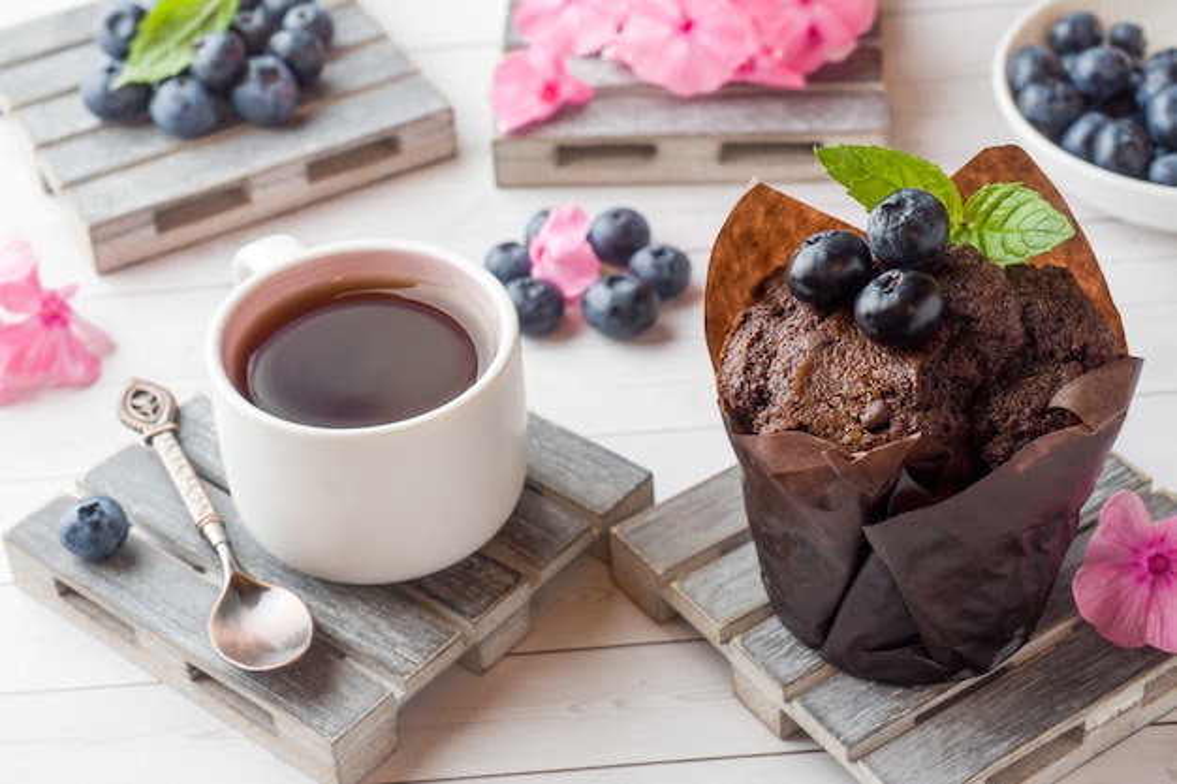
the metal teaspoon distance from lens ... 20.6 inches
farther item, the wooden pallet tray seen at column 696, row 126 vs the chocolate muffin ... The wooden pallet tray
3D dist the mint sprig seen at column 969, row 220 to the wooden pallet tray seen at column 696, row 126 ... 6.6 inches
